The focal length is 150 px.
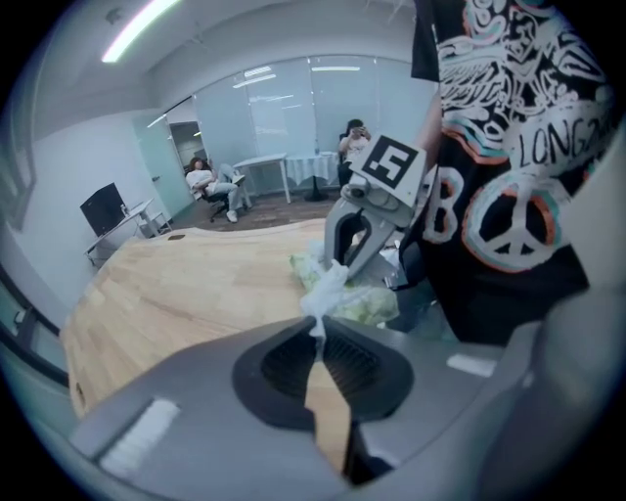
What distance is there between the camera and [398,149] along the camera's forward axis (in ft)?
0.43

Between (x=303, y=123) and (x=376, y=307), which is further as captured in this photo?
(x=303, y=123)

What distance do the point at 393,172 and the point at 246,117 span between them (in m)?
3.39

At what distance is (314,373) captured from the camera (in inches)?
6.43

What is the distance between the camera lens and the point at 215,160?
2.62 metres

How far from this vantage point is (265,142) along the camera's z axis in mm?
2437

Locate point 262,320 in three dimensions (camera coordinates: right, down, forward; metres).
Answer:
(-0.088, 0.124, 0.225)

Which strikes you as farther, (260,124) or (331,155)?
(260,124)

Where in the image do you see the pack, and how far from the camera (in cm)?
(367, 304), 17.7 cm

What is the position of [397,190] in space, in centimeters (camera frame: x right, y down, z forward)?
(8.7, -6.0, 13.8)

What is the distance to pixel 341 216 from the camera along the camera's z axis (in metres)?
0.21

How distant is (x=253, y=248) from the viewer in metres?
0.38

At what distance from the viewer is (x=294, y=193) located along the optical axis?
9.492 ft

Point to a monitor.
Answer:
(103, 208)

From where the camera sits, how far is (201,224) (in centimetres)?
231.3

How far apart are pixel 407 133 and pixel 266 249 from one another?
3137 millimetres

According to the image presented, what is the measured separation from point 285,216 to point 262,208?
1.988ft

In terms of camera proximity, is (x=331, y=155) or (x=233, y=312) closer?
(x=233, y=312)

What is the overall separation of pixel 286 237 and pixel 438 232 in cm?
34.8
